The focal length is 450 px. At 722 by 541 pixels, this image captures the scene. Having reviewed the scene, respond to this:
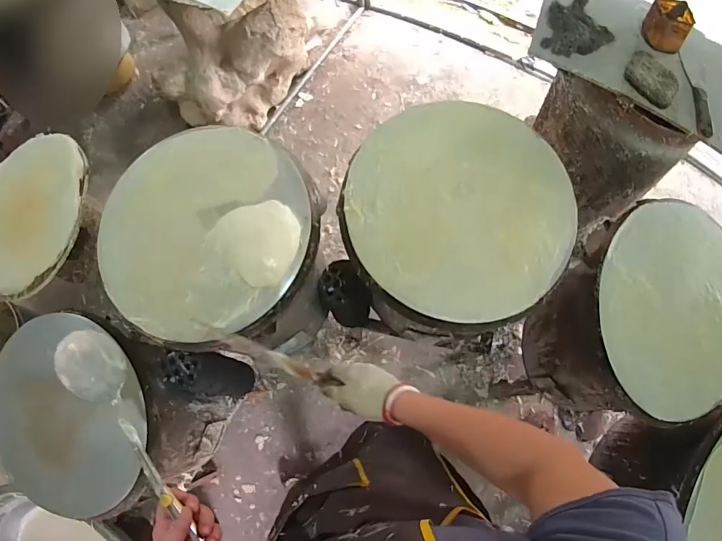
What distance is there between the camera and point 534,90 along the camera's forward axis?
5.818 feet

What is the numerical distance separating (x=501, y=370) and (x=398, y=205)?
986 mm

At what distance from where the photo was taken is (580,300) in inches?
30.46

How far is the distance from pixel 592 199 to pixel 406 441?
740 millimetres

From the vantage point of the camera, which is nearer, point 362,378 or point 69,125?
point 362,378

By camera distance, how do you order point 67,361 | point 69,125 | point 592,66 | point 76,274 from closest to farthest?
point 67,361 → point 592,66 → point 76,274 → point 69,125

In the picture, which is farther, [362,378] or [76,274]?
[76,274]

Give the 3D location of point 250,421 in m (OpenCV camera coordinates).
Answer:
(-0.358, 0.524, 1.428)

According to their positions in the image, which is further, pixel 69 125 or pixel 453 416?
pixel 69 125

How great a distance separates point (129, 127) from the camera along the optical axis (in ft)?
5.851

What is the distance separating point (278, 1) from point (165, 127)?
822 millimetres

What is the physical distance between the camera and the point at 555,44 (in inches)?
26.89

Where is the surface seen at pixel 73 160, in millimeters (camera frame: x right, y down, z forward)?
(-591, -219, 765)

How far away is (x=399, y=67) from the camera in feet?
5.919

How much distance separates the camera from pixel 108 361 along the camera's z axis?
1.638 feet

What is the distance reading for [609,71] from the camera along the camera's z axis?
68.9 cm

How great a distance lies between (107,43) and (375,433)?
1.832 metres

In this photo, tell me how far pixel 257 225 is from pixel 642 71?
77.7 centimetres

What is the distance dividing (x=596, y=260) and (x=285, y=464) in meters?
1.142

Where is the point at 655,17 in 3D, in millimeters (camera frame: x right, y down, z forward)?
(612, -462, 637)

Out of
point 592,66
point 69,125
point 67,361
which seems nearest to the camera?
point 67,361

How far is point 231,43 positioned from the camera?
4.529ft

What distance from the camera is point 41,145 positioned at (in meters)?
0.785
